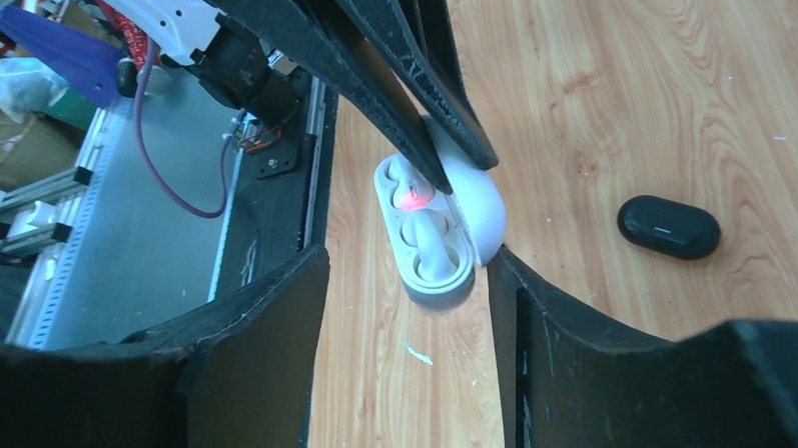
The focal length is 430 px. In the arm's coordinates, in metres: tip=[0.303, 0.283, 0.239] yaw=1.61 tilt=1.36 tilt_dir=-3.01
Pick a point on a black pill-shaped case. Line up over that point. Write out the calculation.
Black pill-shaped case: pixel (664, 225)
Going straight down, the gripper lands at: (403, 257)
Error right in the image ≈ 0.109 m
Error up in the image ≈ 0.073 m
Image right, in the arm's axes = (cos(yaw), sin(yaw)) = (cos(1.61), sin(1.61)) = (-0.039, 0.999)
Image up, in the arm's axes = (-sin(yaw), cos(yaw)) = (-0.999, -0.039)
Move = error right × image right + error up × image up = 0.109 × (-0.039, 0.999) + 0.073 × (-0.999, -0.039) = (-0.077, 0.106) m
Target = tip + move = (0.303, 0.283) + (-0.077, 0.106) = (0.226, 0.389) m
Distance to move = √((-0.077)² + 0.106²) = 0.131 m
Lined up to begin with (within 0.02 m)? 0.131 ≥ 0.02, so no
